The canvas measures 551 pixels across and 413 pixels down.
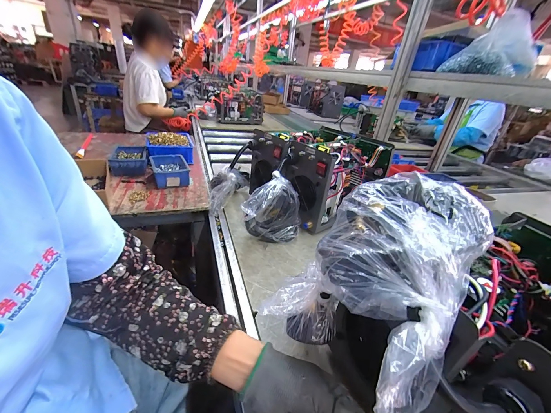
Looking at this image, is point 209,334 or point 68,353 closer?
point 209,334

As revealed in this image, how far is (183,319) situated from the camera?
30.4 centimetres

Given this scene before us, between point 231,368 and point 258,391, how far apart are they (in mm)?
38

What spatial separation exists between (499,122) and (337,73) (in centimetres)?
127.8

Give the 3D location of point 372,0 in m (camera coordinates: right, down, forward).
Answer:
(0.621, -1.327, 1.588)

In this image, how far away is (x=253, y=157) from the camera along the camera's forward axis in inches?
27.24

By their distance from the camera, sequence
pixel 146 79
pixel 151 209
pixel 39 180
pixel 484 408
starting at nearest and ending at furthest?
pixel 484 408 → pixel 39 180 → pixel 151 209 → pixel 146 79

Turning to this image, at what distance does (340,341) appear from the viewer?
1.056 ft

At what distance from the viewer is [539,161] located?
4.533 feet

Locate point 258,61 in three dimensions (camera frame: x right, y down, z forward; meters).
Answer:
(-0.157, -1.301, 2.218)

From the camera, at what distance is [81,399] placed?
288 millimetres

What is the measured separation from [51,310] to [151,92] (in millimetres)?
1570

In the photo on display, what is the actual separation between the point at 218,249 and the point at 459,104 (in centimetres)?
113.6

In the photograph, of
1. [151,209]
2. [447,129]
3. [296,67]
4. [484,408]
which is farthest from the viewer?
[296,67]

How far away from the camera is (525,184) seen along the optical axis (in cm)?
129.6

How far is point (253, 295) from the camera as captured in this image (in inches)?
16.96

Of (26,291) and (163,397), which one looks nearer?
(26,291)

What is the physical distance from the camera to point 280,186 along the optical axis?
528 millimetres

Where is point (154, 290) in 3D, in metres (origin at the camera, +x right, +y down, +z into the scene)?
(-0.158, 0.110, 0.322)

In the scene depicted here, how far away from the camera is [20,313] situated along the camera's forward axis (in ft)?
0.633

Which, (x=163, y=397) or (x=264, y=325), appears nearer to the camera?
(x=264, y=325)

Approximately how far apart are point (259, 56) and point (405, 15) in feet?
4.003

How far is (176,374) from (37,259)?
7.54 inches
